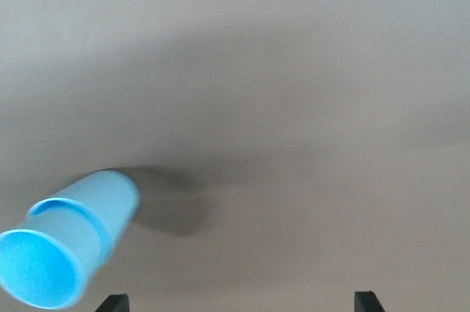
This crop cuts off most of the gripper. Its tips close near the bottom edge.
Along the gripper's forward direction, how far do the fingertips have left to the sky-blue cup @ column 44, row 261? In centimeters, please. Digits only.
12.8

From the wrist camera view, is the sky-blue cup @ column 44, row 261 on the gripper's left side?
yes

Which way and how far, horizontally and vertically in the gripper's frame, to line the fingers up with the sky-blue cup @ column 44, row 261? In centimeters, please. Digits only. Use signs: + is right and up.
(-16.2, -3.4)

